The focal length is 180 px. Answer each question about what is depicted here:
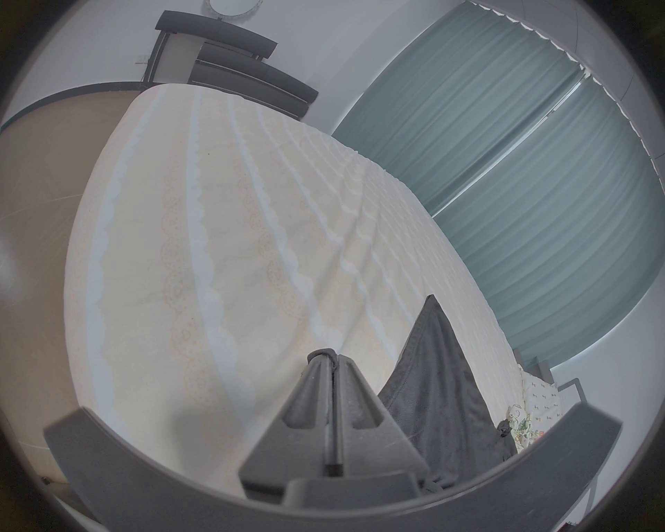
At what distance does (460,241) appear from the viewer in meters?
1.296

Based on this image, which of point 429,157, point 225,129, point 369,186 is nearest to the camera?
point 225,129

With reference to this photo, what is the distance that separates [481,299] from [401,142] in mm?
1512

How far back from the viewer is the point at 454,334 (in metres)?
0.280

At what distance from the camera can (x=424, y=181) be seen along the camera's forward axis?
139.1 cm

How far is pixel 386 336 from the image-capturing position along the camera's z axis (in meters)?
0.191

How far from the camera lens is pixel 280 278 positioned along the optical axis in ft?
0.489

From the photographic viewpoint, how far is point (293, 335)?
0.127m

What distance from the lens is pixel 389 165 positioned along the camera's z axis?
158.0cm

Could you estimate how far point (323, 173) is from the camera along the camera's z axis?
34.3 cm

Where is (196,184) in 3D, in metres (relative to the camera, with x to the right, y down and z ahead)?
(-0.133, -0.080, 0.141)

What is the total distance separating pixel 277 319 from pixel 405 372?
148mm

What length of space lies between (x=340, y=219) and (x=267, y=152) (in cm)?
16.8

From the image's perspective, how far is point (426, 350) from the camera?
0.697ft

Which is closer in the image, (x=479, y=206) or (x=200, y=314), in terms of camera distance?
(x=200, y=314)

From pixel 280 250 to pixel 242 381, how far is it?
113 mm

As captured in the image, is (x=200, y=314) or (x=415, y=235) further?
(x=415, y=235)

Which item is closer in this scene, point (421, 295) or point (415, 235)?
point (421, 295)

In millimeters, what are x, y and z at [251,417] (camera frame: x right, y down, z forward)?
(-46, 88, 79)

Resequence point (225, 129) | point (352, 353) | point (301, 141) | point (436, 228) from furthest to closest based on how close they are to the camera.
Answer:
point (436, 228), point (301, 141), point (225, 129), point (352, 353)

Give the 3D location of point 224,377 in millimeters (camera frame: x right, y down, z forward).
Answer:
(-62, 64, 84)

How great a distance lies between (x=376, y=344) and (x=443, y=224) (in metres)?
1.555

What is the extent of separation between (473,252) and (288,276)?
1.615 meters
